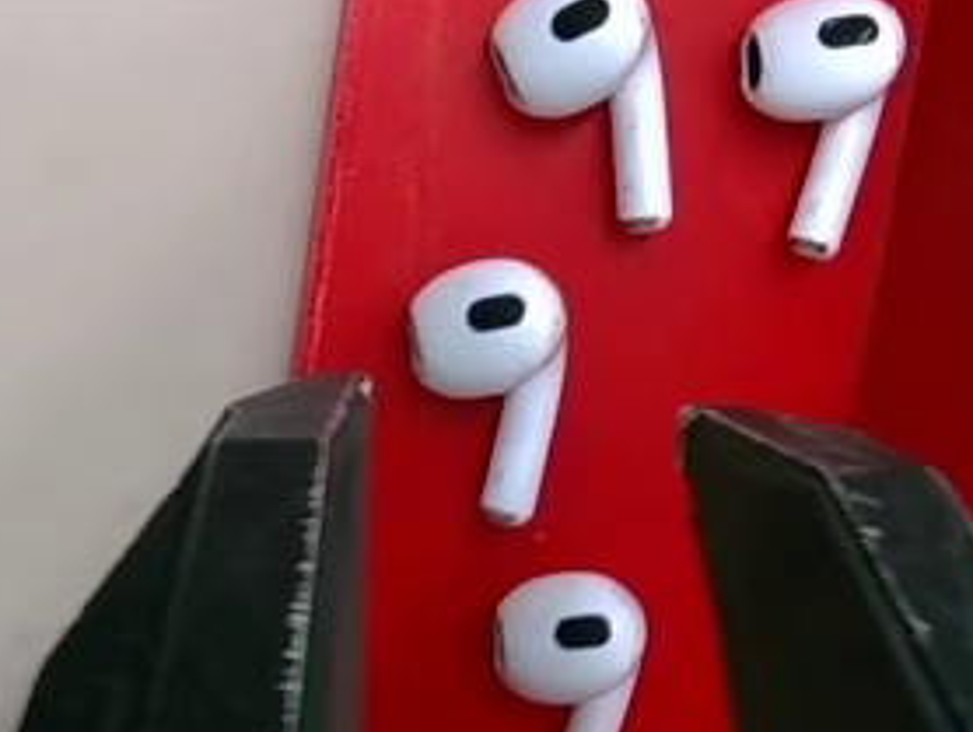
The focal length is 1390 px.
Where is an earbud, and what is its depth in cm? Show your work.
Position in the image: (568, 632)
Edge pixels: (500, 671), (628, 705)
Apparent size = √((628 - 500)² + (705 - 671)²) = 132 px
Actual size ≈ 1.6 cm
Depth = focal length · actual size / apparent size = 1390 · 1.6 / 132 = 16.8 cm
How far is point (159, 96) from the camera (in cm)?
15.4
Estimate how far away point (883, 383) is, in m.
0.165
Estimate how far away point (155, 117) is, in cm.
15.4
